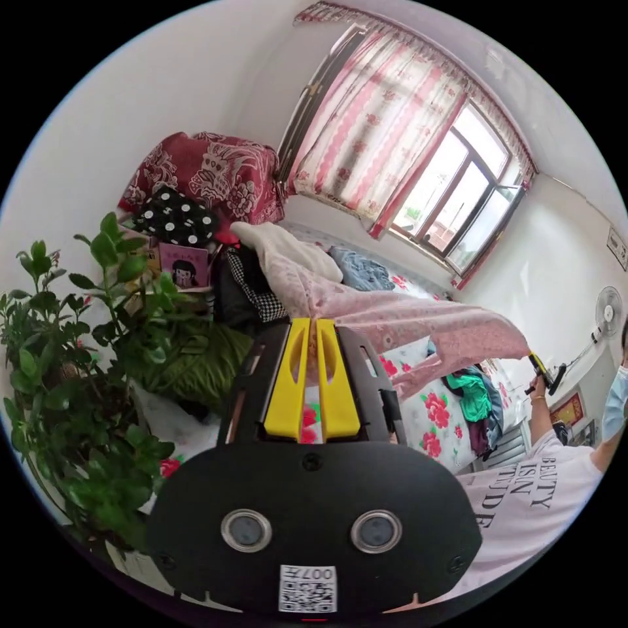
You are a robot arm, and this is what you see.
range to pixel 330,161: 1166 millimeters
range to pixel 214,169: 495 millimeters
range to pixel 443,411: 690 millimeters
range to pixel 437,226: 1740 millimeters
